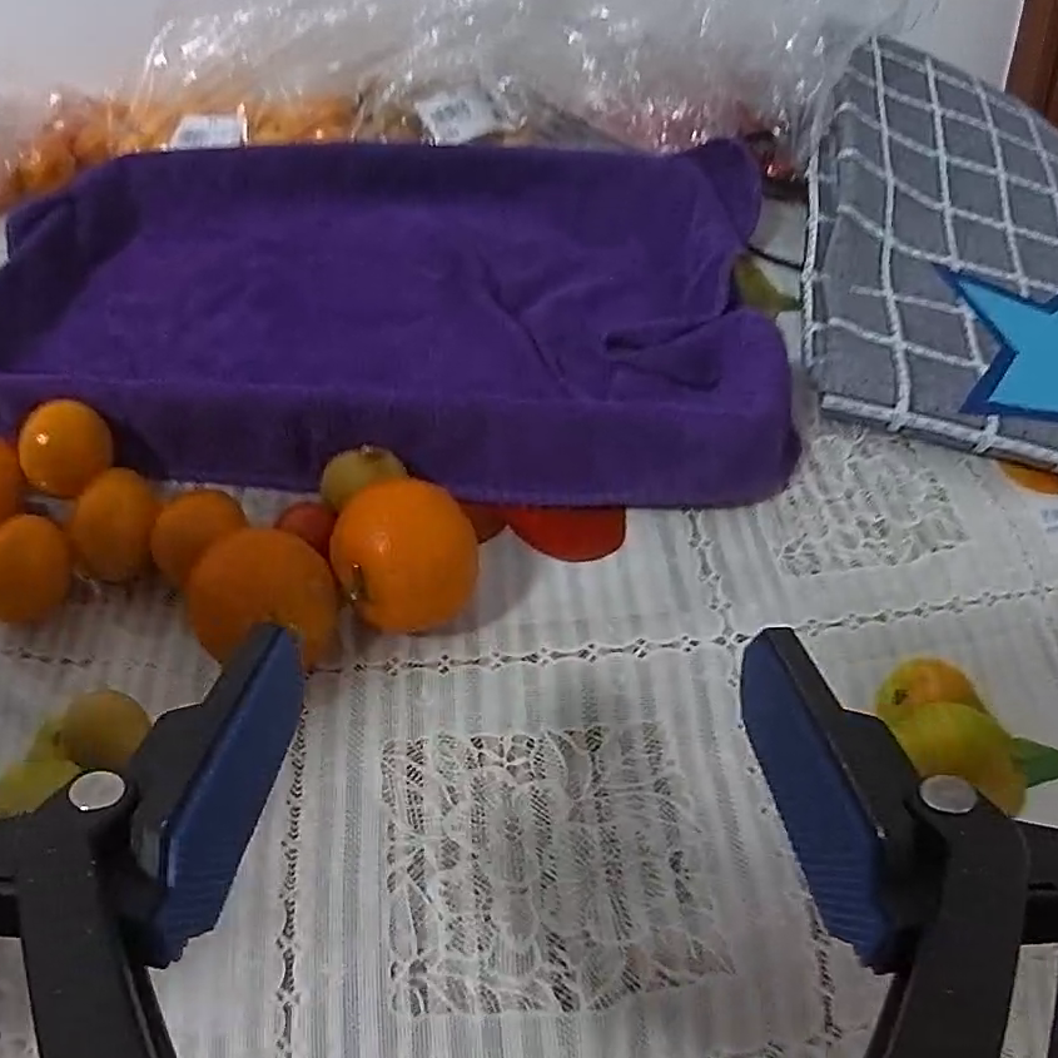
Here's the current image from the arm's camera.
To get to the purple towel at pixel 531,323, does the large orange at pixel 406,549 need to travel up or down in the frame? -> up
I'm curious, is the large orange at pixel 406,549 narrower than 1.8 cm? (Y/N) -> N
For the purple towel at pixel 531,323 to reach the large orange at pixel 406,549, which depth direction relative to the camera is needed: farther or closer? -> closer
